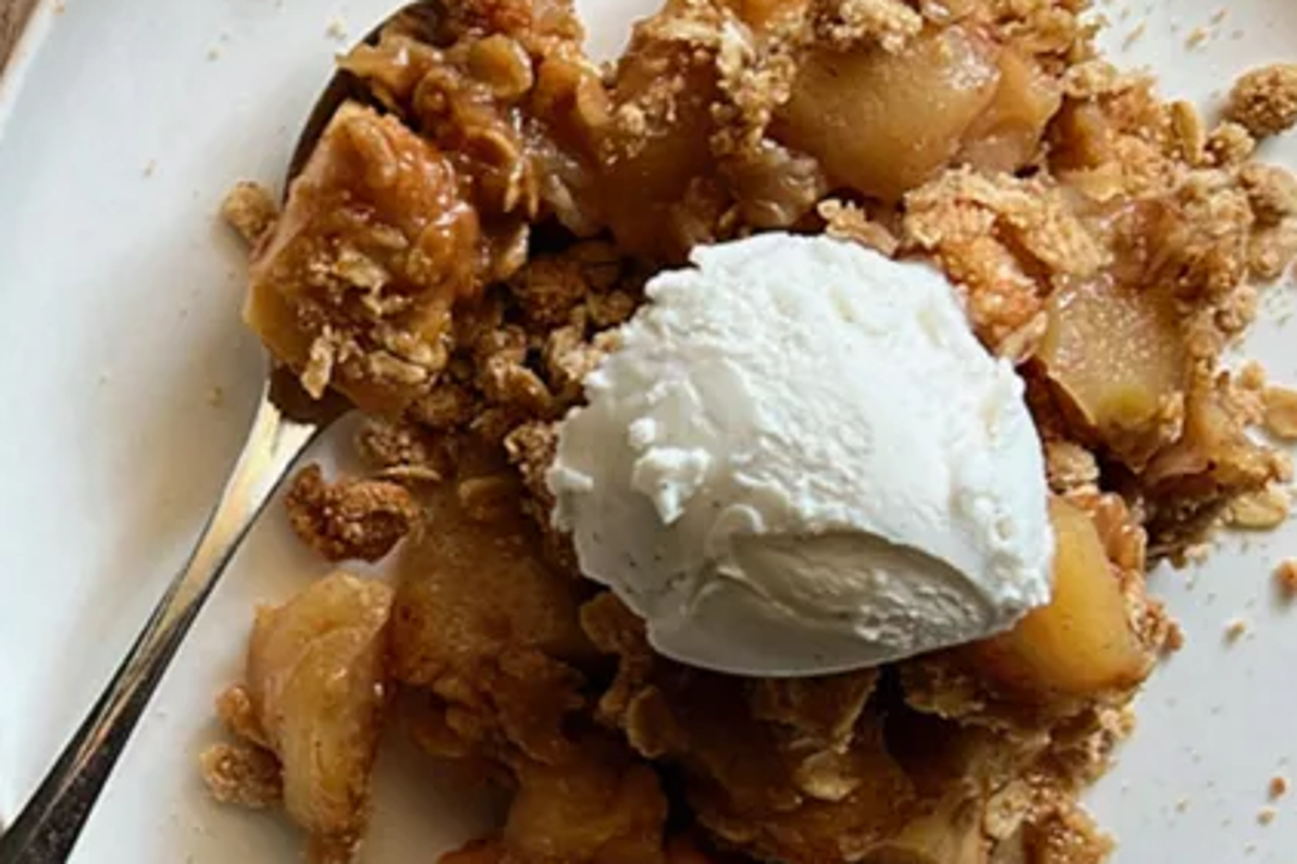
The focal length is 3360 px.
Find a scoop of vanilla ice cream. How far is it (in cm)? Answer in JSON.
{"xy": [809, 462], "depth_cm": 40.8}
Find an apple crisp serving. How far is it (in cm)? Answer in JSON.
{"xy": [557, 681], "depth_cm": 44.2}
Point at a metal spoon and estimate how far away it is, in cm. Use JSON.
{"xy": [90, 760], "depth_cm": 44.5}
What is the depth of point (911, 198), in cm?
43.0
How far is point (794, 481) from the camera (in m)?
0.408
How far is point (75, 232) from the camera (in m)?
0.457
